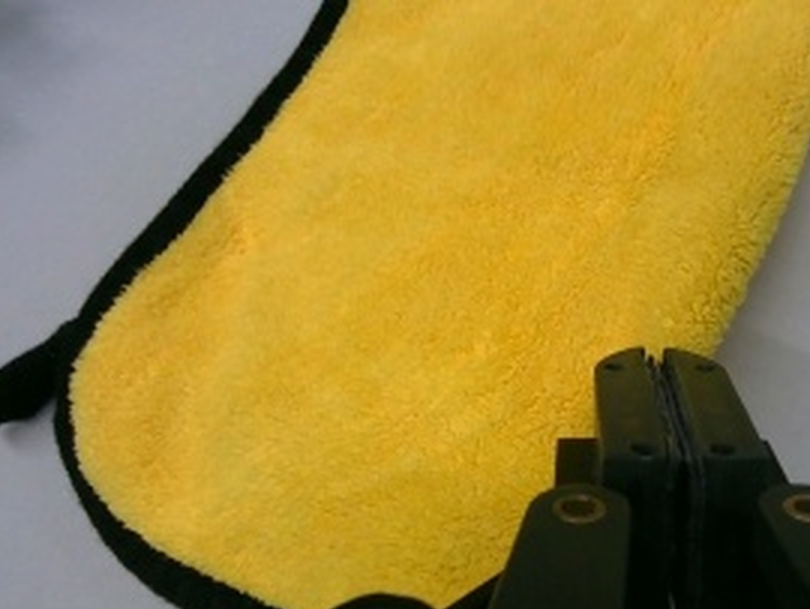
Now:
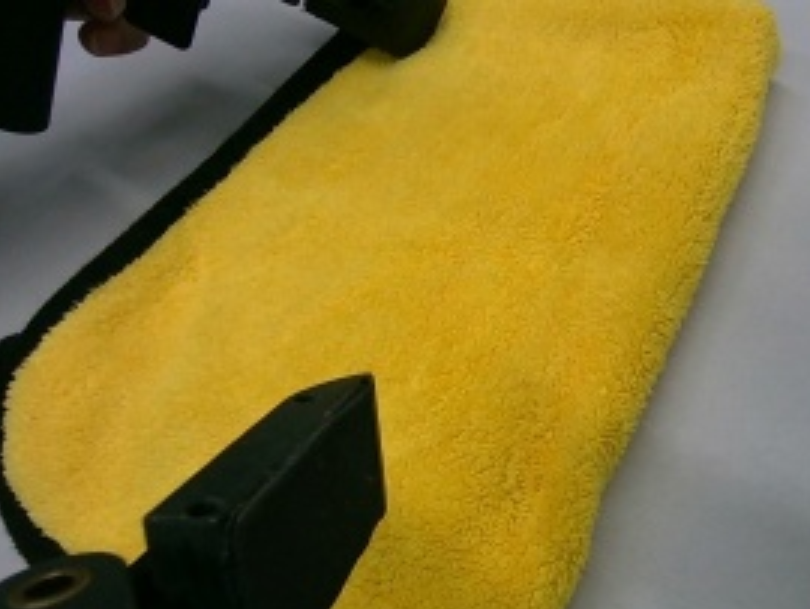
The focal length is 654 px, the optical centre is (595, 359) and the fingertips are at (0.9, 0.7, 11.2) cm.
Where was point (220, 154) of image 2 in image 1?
[253, 115]
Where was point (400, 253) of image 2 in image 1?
[455, 210]
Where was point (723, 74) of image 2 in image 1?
out of view
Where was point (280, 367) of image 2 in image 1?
[340, 342]
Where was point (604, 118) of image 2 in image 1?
[670, 40]
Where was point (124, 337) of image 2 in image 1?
[178, 319]
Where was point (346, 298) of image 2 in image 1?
[401, 263]
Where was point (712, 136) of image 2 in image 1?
[796, 41]
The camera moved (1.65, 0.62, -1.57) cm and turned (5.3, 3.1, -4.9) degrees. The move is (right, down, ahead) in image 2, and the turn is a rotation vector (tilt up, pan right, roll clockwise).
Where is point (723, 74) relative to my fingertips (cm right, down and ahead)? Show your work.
In image 1: out of view, so can't triangulate
Estimated depth ~ 17.7 cm
Right of the camera = (x - centre x) * depth / focal length = (723 - 595) * 17.7 / 654 = 3.5 cm
Down from the camera = (y - centre y) * depth / focal length = (74 - 359) * 17.7 / 654 = -7.7 cm
From the fingertips = (right, down, depth) - fingertips = (3.5, -7.7, 17.7) - (0.9, 0.7, 11.2) = (2.6, -8.4, 6.5) cm
Is that point where the fingertips would close? no
